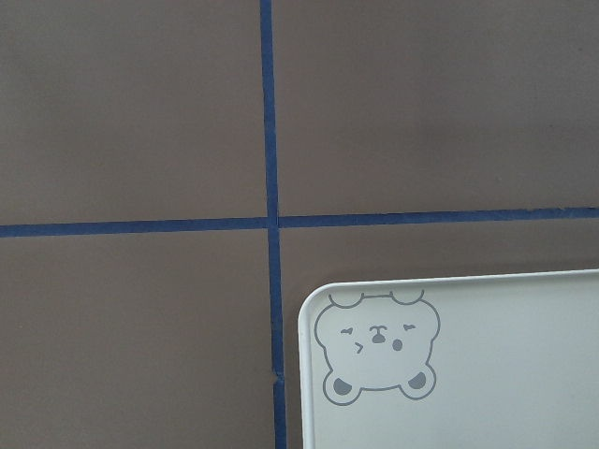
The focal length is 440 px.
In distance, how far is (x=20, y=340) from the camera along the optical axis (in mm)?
363

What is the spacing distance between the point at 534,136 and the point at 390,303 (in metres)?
0.203

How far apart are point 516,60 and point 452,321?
245mm

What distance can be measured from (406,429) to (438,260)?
0.154 meters

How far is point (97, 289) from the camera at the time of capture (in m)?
0.368

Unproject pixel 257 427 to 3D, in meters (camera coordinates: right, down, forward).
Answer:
(-0.037, 0.175, 0.379)

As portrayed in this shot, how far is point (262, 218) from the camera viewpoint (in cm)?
37.9

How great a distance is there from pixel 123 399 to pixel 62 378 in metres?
0.054

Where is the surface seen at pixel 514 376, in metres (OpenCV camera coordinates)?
(0.195, 0.137, 0.396)

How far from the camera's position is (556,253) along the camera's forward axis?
1.316 feet

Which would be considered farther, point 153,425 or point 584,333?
point 584,333

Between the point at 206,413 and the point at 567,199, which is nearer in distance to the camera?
the point at 206,413

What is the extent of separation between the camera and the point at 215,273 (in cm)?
37.6

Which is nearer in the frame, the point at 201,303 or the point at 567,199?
the point at 201,303

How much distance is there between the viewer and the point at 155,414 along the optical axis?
37.2cm

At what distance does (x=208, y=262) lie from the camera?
1.231ft

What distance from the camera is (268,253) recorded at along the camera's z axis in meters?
0.380

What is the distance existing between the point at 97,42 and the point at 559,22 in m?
0.413

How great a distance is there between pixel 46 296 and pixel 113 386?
0.312 feet

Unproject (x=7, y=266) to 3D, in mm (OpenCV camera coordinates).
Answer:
(-244, 33, 362)

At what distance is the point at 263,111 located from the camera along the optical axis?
1.242 feet
